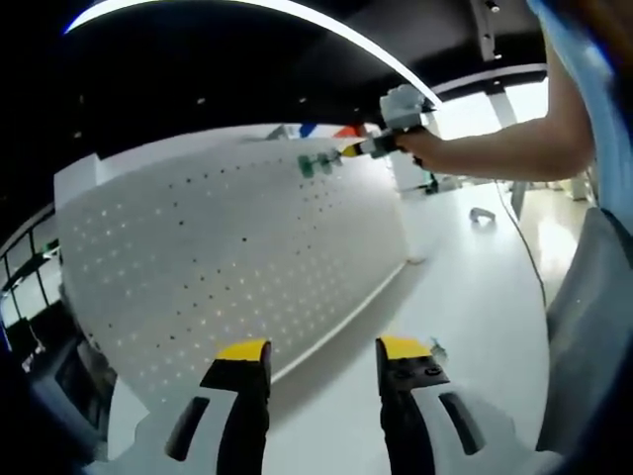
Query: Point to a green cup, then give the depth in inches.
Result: no green cup in this image
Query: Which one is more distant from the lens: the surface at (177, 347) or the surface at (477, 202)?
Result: surface at (477, 202)
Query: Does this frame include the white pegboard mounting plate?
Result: yes
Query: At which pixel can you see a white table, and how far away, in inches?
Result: (475, 297), 12.3 inches
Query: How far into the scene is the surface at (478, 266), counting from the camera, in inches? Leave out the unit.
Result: 15.7
